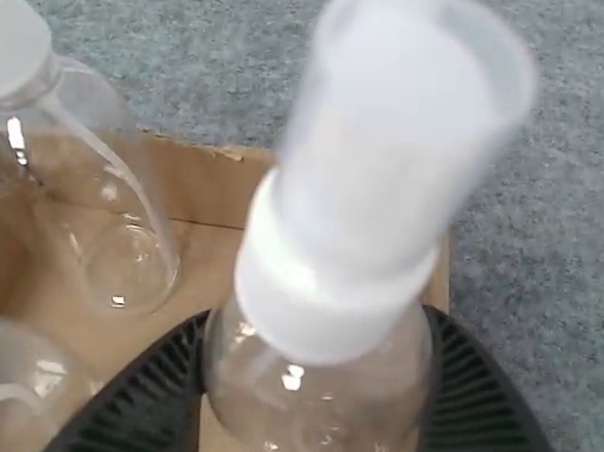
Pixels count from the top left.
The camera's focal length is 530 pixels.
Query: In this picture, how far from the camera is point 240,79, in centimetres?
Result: 28.5 cm
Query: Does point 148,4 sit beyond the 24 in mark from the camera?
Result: no
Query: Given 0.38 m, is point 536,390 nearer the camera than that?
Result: yes
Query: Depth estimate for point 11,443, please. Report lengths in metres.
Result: 0.097 m
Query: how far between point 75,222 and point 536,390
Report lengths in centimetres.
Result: 17.2 cm
